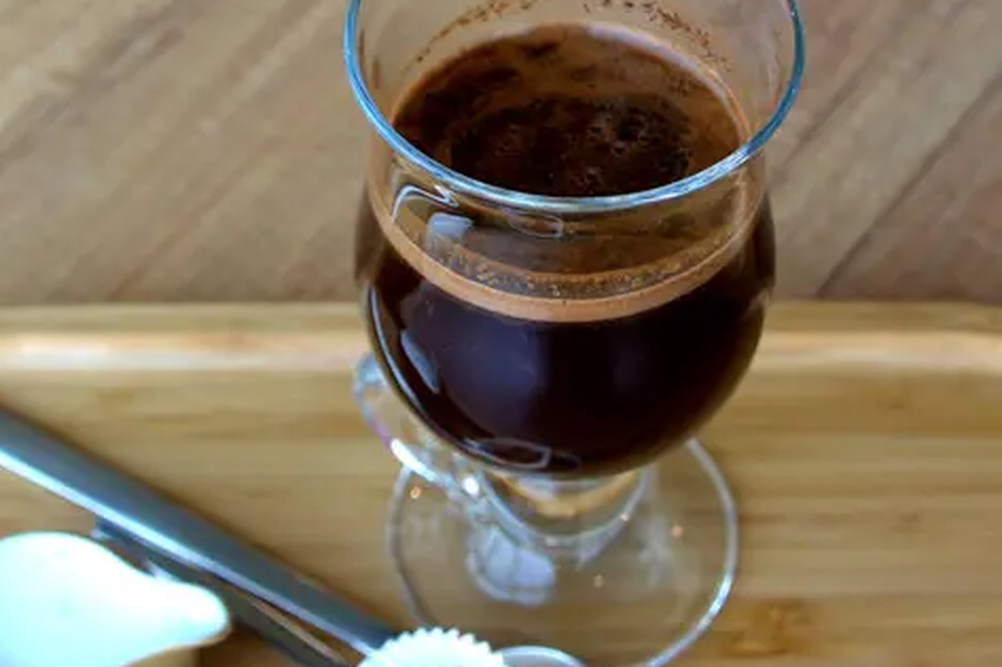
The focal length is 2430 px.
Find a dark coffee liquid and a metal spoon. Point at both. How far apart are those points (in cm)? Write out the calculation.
Dark coffee liquid: pixel (575, 341), depth ≈ 39.7 cm
Metal spoon: pixel (257, 572), depth ≈ 45.5 cm
Difference in the image plane ≈ 7.1 cm
Depth difference = 45.5 − 39.7 = 5.8 cm
Straight-line distance = √(difference in the image plane² + depth difference²) = √(7.1² + 5.8²) = 9.2 cm
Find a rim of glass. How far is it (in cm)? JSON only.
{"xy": [541, 200], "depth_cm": 37.4}
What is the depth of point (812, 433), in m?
0.477
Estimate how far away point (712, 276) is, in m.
0.403
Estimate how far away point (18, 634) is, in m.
0.427
